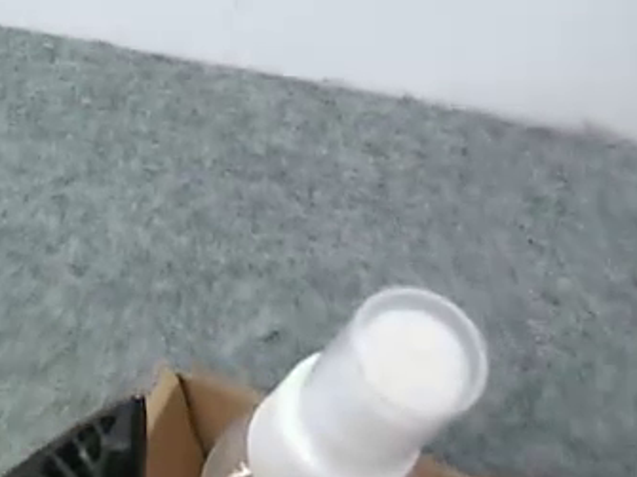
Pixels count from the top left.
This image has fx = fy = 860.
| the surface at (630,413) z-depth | 34.6 centimeters |
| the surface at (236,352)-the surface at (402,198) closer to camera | the surface at (236,352) |
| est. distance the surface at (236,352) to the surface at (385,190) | 11.4 centimeters |
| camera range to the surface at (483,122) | 43.8 centimeters |
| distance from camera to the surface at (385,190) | 40.9 centimeters |
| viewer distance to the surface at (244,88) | 43.9 centimeters |
